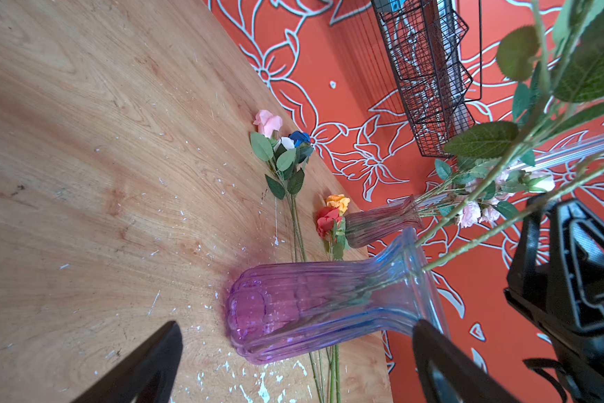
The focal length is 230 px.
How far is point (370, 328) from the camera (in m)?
0.214
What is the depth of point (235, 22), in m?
0.501
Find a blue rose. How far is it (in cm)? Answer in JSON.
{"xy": [300, 138], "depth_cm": 53.9}
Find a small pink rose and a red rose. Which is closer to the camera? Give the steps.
Small pink rose: pixel (268, 122), depth ≈ 44.3 cm
Red rose: pixel (328, 214), depth ≈ 56.8 cm
Depths: 44.3 < 56.8
Answer: small pink rose
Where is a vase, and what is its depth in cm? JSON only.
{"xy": [298, 307], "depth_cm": 23.9}
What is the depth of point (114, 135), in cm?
23.5
